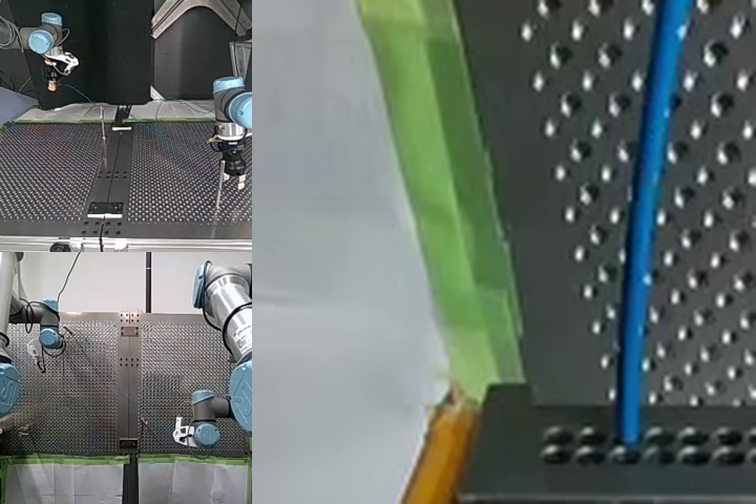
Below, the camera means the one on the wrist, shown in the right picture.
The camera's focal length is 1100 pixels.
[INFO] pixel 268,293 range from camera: 22.7 inches
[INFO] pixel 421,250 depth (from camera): 19.8 inches
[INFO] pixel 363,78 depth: 18.1 inches
